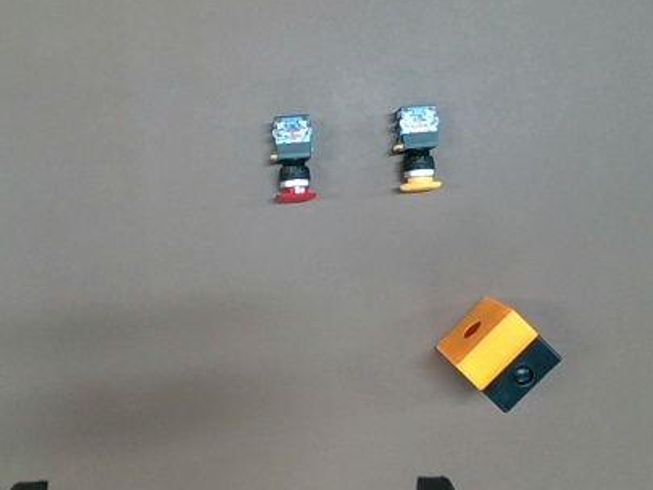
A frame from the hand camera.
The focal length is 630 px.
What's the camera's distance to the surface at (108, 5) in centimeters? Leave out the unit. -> 57.9
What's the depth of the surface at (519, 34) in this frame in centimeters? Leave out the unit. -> 61.1
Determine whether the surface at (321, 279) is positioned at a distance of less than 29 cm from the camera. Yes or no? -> No.
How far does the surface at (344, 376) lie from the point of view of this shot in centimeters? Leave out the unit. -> 63.0
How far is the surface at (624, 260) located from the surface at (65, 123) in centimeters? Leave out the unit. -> 56.4
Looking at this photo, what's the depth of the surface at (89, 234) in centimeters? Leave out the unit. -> 59.7
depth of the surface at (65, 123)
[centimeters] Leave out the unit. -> 58.6
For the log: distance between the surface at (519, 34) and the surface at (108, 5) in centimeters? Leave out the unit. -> 39.0
